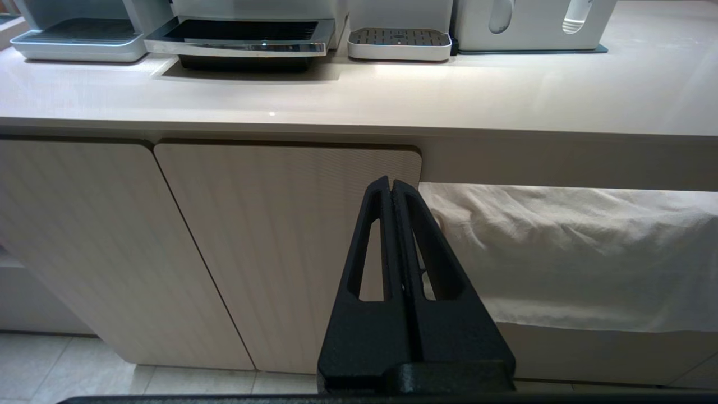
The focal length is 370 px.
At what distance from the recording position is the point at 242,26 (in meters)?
0.640

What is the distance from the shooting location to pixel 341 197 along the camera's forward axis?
0.589 m

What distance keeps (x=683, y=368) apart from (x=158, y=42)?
1458 millimetres

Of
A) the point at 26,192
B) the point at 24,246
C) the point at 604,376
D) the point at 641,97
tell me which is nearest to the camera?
the point at 641,97

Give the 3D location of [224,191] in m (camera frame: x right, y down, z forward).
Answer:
(-0.217, -0.025, 0.589)

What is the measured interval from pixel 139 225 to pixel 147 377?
74.2 cm

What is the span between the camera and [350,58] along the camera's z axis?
2.215ft

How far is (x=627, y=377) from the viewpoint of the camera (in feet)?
3.454

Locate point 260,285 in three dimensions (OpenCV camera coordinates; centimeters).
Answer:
(-21.0, 16.8, 78.0)

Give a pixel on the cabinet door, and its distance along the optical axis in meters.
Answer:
(280,253), 0.697 meters

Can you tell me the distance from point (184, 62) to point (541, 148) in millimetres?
590

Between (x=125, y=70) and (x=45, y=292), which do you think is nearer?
(x=125, y=70)

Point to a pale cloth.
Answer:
(561,253)

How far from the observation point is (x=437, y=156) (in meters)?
0.537

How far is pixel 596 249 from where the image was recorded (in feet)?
2.635

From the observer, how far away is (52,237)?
71.1 cm

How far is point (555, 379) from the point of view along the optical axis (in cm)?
108.4

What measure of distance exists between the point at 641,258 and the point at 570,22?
0.527m

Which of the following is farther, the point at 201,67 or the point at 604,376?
the point at 604,376
